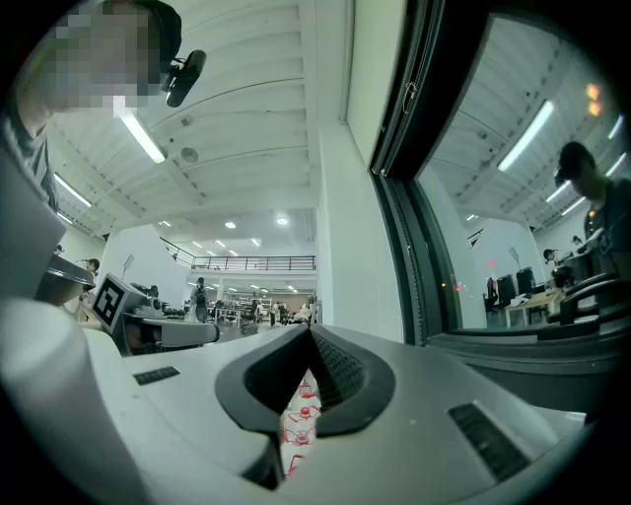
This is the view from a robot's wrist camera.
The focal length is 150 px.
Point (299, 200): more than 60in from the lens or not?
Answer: yes
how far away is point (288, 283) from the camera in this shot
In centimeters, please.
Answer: Somewhere near 384.8cm.
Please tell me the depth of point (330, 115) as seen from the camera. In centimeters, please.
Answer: About 92.0cm.
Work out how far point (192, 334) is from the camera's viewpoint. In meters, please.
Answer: It's about 0.145m away.
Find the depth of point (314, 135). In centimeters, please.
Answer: The camera is 116.7cm from point (314, 135).
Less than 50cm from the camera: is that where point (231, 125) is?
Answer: no
